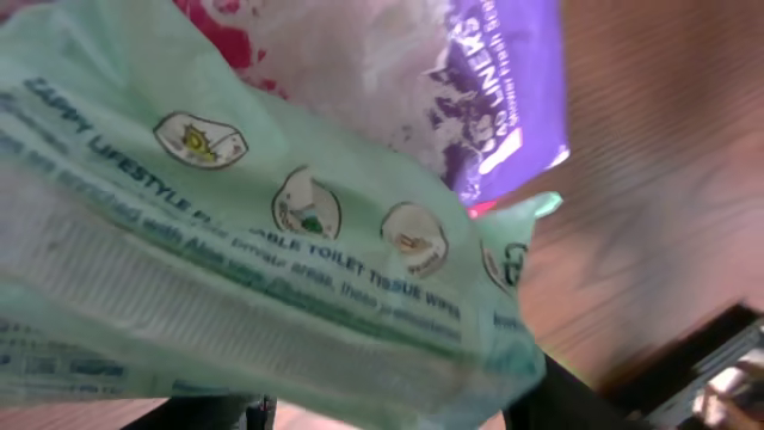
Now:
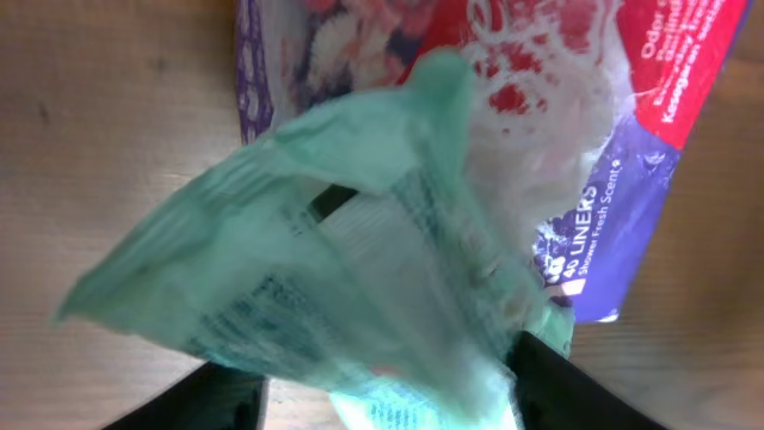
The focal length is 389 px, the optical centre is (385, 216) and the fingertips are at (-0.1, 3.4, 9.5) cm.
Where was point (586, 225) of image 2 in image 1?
[488, 65]
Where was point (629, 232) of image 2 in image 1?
[537, 49]
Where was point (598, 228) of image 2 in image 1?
[504, 63]
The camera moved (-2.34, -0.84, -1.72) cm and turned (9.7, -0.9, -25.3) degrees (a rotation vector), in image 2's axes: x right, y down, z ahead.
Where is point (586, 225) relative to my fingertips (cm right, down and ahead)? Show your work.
In image 1: (488, 65)
Lens distortion: small
Without the rotation = (488, 65) rotated by (-9.7, 0.9, 25.3) degrees = (529, 191)
Parallax in x = 529 - 586 = -57 px
Pixels from centre = 529 - 385 = 144 px
Depth = (focal length * move right - pixels from centre * move ahead) / parallax = (389 * (-2.34) - 144 * (-1.72)) / (-57) = (-910.26 - (-247.68)) / (-57) = -662.58 / (-57) = 11.6 cm
Right of the camera = (x - centre x) * depth / focal length = (586 - 385) * 11.6 / 389 = 6.0 cm
Down from the camera = (y - centre y) * depth / focal length = (225 - 216) * 11.6 / 389 = 0.3 cm
Offset = (right, down, depth) - fingertips = (6.0, 0.3, 11.6) - (-0.1, 3.4, 9.5) = (6.1, -3.1, 2.1) cm
Would the fingertips close on that exact spot? no
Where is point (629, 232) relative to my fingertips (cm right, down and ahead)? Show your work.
In image 1: (537, 49)
Lens distortion: small
Without the rotation = (537, 49) rotated by (-9.7, 0.9, 25.3) degrees = (579, 197)
Parallax in x = 579 - 629 = -50 px
Pixels from centre = 579 - 385 = 194 px
Depth = (focal length * move right - pixels from centre * move ahead) / parallax = (389 * (-2.34) - 194 * (-1.72)) / (-50) = (-910.26 - (-333.68)) / (-50) = -576.58 / (-50) = 11.5 cm
Right of the camera = (x - centre x) * depth / focal length = (629 - 385) * 11.5 / 389 = 7.2 cm
Down from the camera = (y - centre y) * depth / focal length = (232 - 216) * 11.5 / 389 = 0.5 cm
Offset = (right, down, depth) - fingertips = (7.2, 0.5, 11.5) - (-0.1, 3.4, 9.5) = (7.3, -2.9, 2.0) cm
Would the fingertips close on that exact spot? no
